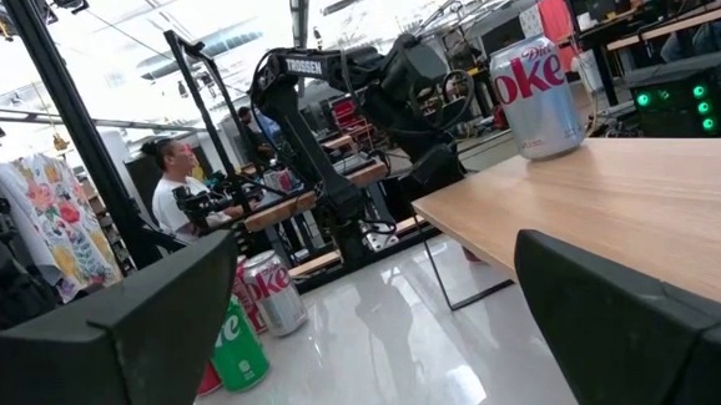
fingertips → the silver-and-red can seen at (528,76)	35.5 centimetres
